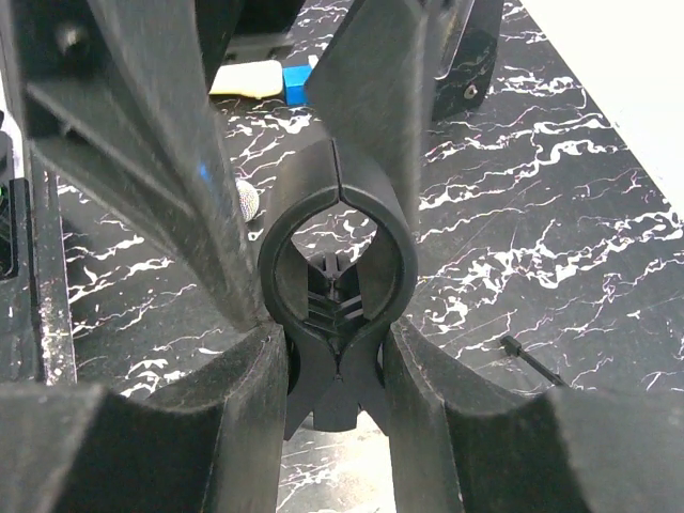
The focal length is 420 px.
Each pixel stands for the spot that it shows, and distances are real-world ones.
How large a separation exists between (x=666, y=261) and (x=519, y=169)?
0.651 feet

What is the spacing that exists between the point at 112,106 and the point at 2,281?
0.45 m

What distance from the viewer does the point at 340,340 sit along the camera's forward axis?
130 millimetres

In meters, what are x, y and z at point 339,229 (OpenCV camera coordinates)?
(-0.004, -0.036, 0.479)

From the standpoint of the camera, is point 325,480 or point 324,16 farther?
point 324,16

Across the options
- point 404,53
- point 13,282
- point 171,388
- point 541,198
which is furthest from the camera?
point 541,198

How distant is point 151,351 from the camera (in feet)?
1.35

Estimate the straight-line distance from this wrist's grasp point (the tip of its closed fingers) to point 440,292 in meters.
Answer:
0.32

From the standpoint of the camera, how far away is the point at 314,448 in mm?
385

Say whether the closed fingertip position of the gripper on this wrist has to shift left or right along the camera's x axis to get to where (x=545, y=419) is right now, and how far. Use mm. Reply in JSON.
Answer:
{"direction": "right", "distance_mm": 20}

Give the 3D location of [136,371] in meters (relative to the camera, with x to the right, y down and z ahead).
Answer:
(-0.200, 0.107, 0.404)

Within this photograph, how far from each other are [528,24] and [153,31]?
728 mm

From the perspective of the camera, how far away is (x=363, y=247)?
0.47 m

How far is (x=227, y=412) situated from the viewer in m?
0.06

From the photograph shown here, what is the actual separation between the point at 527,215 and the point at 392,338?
0.45 metres

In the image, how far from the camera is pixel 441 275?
463 mm

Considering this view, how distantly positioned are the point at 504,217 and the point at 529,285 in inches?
3.45

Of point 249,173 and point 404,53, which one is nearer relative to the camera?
point 404,53

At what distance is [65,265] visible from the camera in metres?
0.45

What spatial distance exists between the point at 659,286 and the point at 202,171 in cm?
54.9

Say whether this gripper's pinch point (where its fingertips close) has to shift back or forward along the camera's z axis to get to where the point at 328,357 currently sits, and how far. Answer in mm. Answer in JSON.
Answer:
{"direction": "back", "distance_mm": 23}

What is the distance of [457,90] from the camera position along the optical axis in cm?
52.2

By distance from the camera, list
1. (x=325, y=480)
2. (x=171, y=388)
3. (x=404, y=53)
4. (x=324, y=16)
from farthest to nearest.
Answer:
(x=324, y=16), (x=325, y=480), (x=404, y=53), (x=171, y=388)

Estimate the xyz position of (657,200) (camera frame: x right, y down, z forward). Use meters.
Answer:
(0.396, -0.076, 0.520)

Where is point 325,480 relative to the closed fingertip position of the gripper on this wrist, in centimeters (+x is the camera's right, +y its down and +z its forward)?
(-1.4, 17.8, 22.6)

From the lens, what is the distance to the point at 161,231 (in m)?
0.12

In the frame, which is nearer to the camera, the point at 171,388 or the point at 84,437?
the point at 84,437
